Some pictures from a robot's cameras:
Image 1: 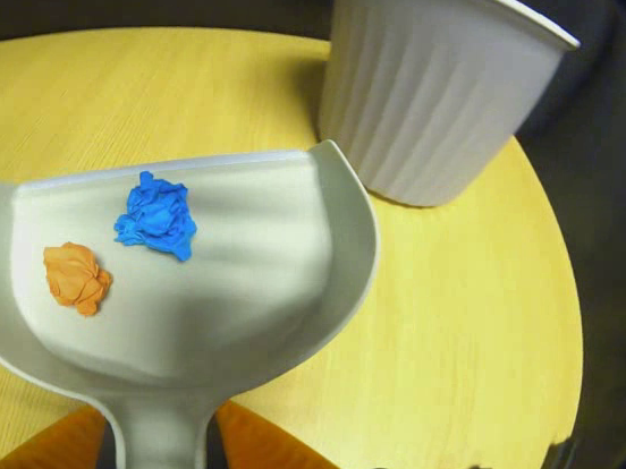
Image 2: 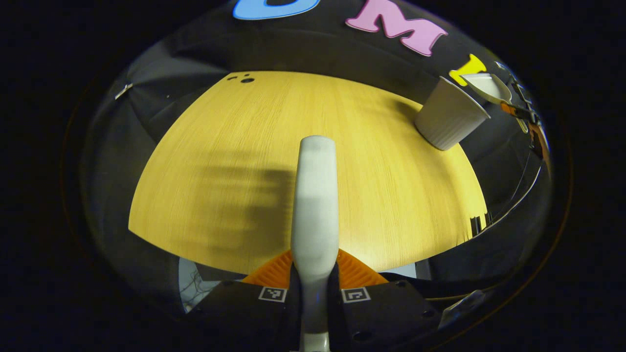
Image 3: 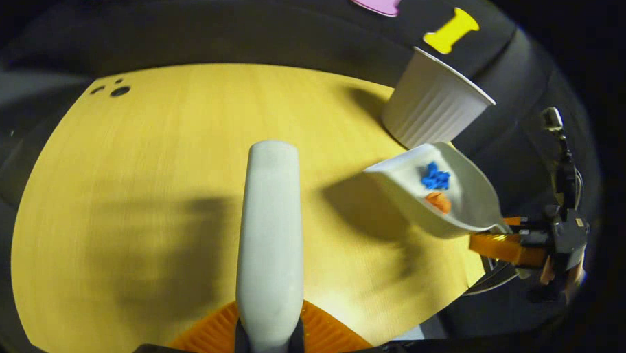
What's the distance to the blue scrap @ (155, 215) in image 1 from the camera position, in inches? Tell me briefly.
Approximately 6.3 inches.

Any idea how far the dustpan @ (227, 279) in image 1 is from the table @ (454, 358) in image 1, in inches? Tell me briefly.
About 6.6 inches.

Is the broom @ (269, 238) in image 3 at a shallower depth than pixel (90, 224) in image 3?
Yes

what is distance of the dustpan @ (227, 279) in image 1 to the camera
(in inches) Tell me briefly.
6.5 inches, roughly.

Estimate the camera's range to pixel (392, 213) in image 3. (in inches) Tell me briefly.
About 14.4 inches.

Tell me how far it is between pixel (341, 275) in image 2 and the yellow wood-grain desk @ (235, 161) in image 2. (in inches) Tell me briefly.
Best guess: 11.3 inches.

